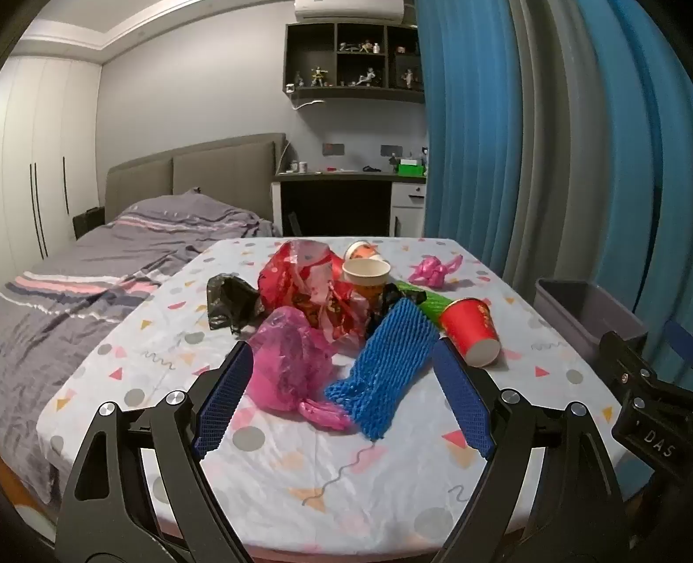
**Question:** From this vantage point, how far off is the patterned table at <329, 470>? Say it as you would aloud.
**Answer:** One hundred eighty-four millimetres.

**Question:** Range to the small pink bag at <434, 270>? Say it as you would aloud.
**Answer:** Four hundred ninety-one millimetres.

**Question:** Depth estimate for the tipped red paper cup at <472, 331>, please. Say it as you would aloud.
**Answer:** Three hundred twenty millimetres.

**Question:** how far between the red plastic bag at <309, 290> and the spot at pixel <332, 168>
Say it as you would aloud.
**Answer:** One thousand eight hundred thirty-seven millimetres.

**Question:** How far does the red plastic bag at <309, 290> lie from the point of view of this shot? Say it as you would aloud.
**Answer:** Three hundred fifty-four millimetres.

